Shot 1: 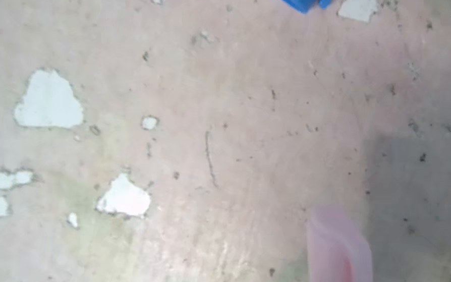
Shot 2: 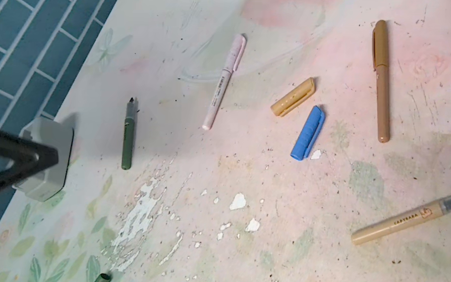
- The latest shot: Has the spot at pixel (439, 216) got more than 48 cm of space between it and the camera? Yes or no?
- no
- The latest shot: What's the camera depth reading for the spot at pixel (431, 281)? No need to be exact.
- 23 cm
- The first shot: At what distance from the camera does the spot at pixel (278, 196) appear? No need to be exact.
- 11 cm
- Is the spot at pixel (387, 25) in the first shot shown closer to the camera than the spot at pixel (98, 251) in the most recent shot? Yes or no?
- yes
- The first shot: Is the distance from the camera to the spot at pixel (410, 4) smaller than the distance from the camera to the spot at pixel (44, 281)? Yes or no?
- yes
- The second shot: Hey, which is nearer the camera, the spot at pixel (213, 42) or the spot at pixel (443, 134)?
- the spot at pixel (443, 134)
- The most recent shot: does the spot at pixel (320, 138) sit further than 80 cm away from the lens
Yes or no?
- no
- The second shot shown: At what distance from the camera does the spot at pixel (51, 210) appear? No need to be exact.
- 62 cm
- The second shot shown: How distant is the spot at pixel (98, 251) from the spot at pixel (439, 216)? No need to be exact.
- 42 cm
